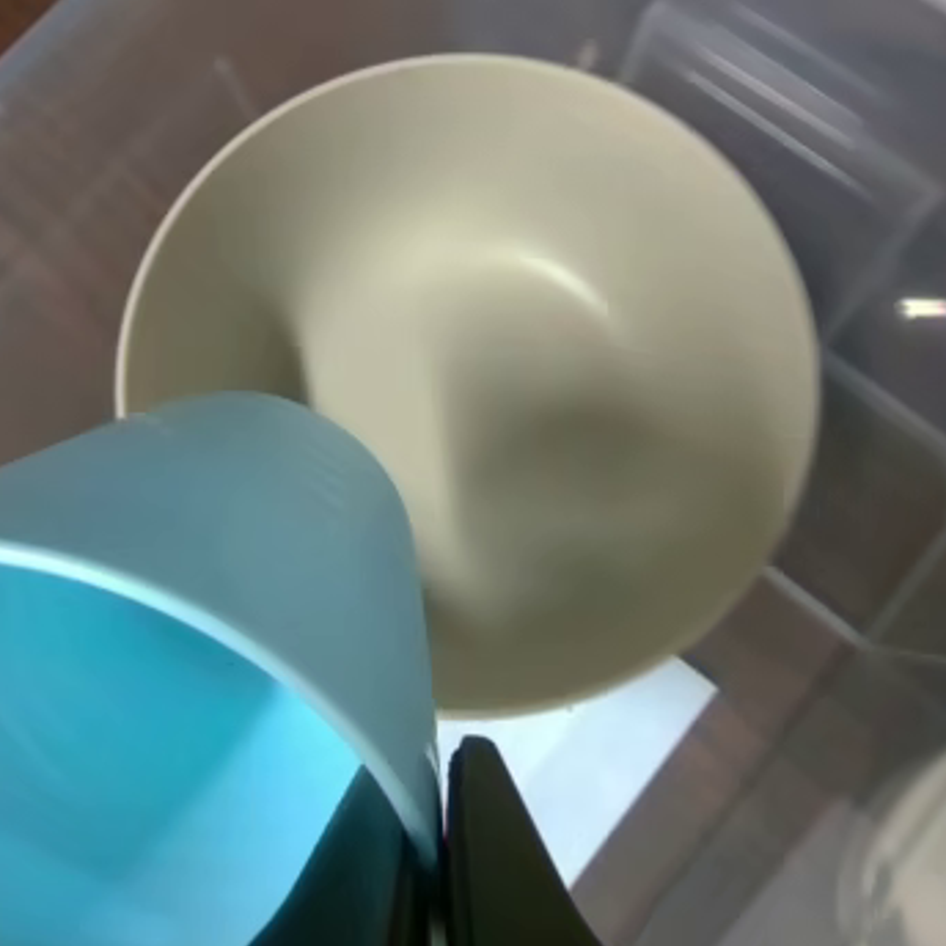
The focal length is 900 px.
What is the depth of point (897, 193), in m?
0.237
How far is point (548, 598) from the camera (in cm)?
26.1
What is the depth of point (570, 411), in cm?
27.5
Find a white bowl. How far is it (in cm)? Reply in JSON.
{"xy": [466, 257], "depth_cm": 27.7}
